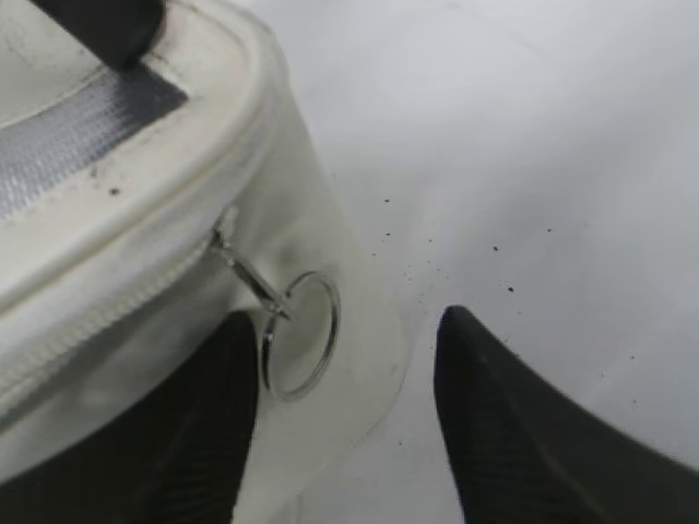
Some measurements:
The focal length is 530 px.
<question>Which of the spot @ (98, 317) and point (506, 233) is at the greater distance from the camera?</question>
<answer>Point (506, 233) sits farther back.</answer>
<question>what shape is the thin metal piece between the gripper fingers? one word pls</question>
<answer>Ring</answer>
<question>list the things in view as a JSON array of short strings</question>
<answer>["cream fabric case or pouch", "metal pull with ring", "dark strap-like piece", "two black gripper fingers", "pale grey surface", "small dark specks"]</answer>
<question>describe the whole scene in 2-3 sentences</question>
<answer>A cream-colored item that looks like a fabric case or pouch sits on the left, with a metal pull and ring hanging off its side and a dark strap-like piece on top. Two black gripper fingers reach in from the bottom on either side of the ring. The background is a plain pale grey surface with a few small dark specks.</answer>
